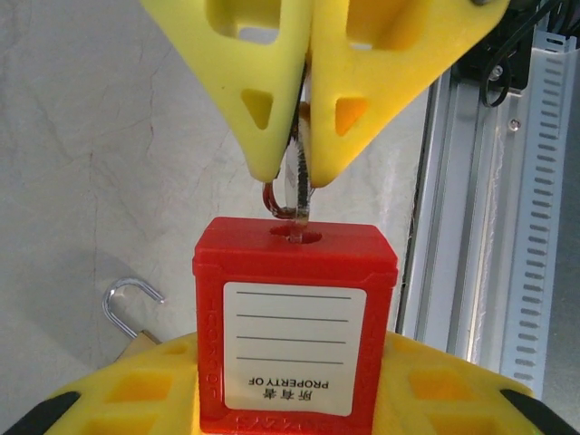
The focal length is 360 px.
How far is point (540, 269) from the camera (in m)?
0.318
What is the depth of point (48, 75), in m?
0.299
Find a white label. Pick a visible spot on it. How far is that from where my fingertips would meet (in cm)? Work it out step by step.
Where the fingertips would meet: at (287, 353), depth ≈ 9.3 cm
White label: at (293, 335), depth ≈ 6.9 cm
Forward = object depth - fingertip depth = 6.9 - 9.3 = -2.4 cm
Right of the fingertips ≈ 0.1 cm
Down from the fingertips ≈ -1.2 cm
Distance = √(forward² + right² + down²) = √((-2.4)² + 0.1² + (-1.2)²) = 2.7 cm
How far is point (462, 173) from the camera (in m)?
0.321
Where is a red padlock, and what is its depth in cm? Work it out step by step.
Location: (293, 314)
Edge pixels: (198, 325), (385, 327)
Apparent span = √((385 - 198)² + (327 - 325)²) = 187 px
Physical span ≈ 3.6 cm
Distance = focal length × physical span / apparent span = 360 × 3.6 / 187 = 6.9 cm
